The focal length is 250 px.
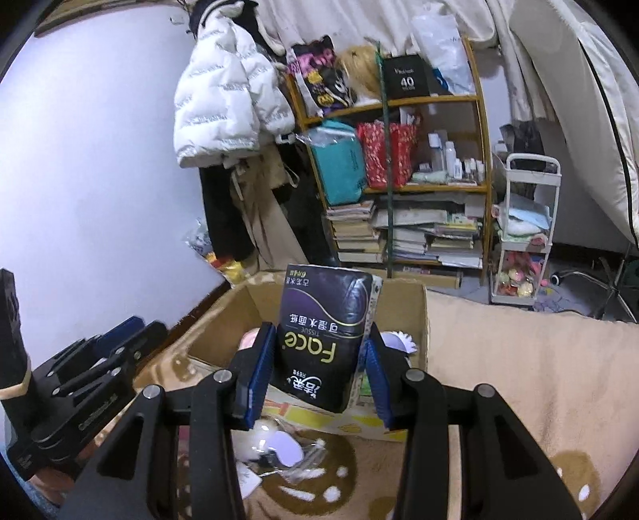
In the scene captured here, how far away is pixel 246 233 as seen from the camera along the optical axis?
107.3 centimetres

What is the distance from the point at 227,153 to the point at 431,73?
2.568 feet

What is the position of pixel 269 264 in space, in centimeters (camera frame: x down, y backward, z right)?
(-0.5, -119.4, -23.9)

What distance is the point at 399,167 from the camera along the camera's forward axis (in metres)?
0.806

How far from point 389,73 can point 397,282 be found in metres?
0.780

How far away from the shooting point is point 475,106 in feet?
2.295

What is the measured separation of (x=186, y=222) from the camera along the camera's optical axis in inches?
43.49

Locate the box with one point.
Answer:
[423,320]

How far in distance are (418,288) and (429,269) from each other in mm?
843

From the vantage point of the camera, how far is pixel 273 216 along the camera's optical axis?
1.059 m

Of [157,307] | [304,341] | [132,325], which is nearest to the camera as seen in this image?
[304,341]

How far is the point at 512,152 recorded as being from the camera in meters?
0.509

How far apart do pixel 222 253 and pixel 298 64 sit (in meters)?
0.864

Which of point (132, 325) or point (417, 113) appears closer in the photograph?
point (132, 325)

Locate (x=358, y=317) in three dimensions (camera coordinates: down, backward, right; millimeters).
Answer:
(21, -98, 16)

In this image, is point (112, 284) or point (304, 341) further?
point (112, 284)

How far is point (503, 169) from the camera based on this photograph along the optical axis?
1.791 feet

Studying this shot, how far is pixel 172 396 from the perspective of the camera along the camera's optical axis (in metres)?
0.065

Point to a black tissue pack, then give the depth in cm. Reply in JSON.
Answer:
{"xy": [326, 336], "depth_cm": 10.1}
